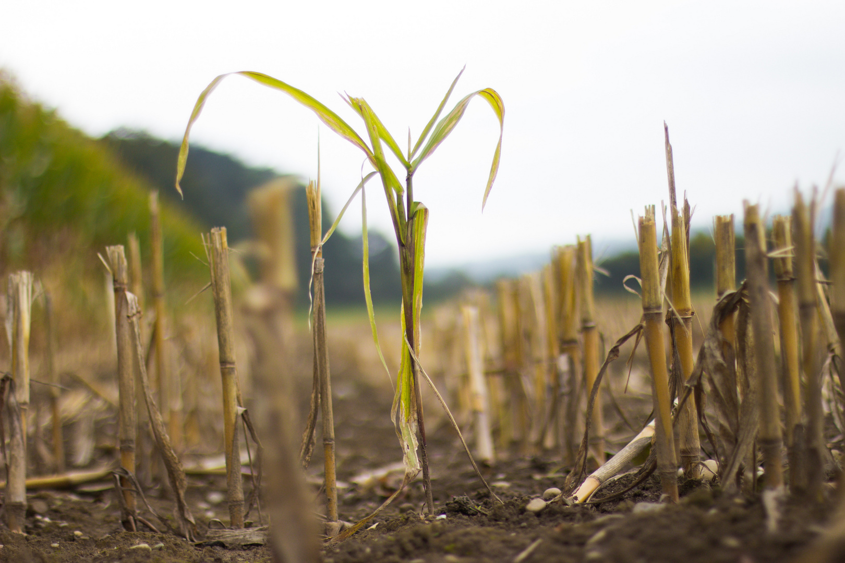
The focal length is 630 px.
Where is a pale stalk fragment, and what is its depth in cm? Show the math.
Location: (323, 361)
Endpoints: (313, 184), (333, 536)
Apparent span = sqrt((333 - 313)^2 + (536 - 184)^2) = 353 px
Physical span ≈ 35.8 cm
Distance from the camera = focal length * physical span / apparent span = 630 * 35.8 / 353 = 63.9 cm
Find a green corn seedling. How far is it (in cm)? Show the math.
Location: (402, 229)
Endpoints: (362, 100), (433, 509)
Apparent span = sqrt((433 - 362)^2 + (509 - 100)^2) = 415 px
Physical span ≈ 40.1 cm
Distance from the camera = focal length * physical span / apparent span = 630 * 40.1 / 415 = 60.9 cm
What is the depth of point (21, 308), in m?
0.733
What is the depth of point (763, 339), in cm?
47.2
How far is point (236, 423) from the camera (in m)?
0.672
